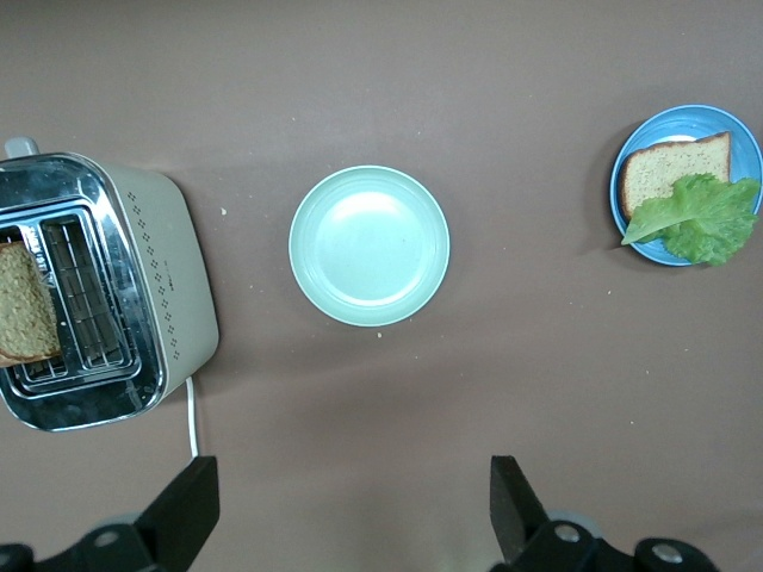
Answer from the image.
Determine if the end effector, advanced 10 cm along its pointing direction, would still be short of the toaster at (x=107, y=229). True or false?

true

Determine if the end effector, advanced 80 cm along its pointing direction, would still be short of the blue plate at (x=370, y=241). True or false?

false

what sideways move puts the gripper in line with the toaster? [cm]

left by 23.4 cm

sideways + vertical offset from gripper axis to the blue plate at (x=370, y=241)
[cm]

left by 1.0 cm; up by 8.8 cm

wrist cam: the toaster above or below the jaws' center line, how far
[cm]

up by 9.5 cm

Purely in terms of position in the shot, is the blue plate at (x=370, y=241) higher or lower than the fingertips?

higher

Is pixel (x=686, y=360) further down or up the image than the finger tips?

up

